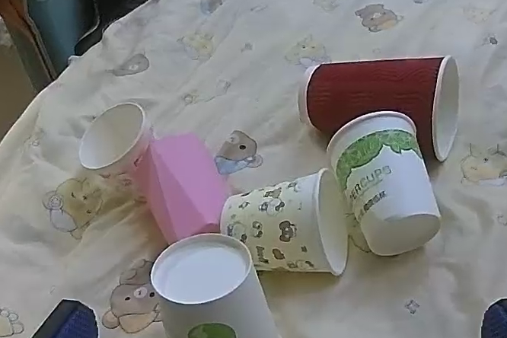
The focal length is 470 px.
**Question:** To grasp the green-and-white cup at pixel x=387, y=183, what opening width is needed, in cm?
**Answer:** approximately 6.0 cm

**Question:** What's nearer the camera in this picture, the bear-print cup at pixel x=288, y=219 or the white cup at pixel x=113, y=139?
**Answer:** the bear-print cup

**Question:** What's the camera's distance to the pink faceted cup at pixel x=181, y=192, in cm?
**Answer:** approximately 33.0 cm

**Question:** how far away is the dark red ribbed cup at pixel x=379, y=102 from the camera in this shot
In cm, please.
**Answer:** approximately 36.0 cm

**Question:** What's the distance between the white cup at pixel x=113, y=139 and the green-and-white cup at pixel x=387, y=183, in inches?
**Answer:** approximately 9.1 in

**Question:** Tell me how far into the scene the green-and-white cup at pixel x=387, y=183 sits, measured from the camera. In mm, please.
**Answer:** approximately 299 mm

